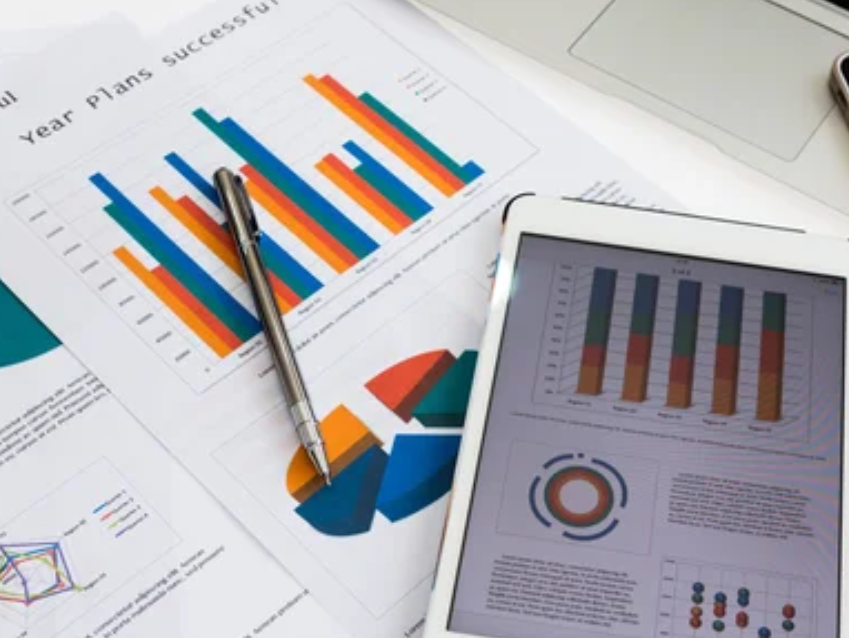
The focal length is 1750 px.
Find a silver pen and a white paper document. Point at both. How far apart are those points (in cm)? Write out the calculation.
Silver pen: pixel (272, 316), depth ≈ 64.7 cm
White paper document: pixel (338, 256), depth ≈ 67.4 cm
Offset in the image plane ≈ 3.2 cm
Depth offset = 67.4 - 64.7 = 2.7 cm
Straight-line distance = √(offset in the image plane² + depth offset²) = √(3.2² + 2.7²) = 4.2 cm
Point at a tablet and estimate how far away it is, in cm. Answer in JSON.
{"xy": [663, 481], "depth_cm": 61.3}
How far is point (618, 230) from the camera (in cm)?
66.0
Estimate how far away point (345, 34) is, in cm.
72.8
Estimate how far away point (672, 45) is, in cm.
72.7
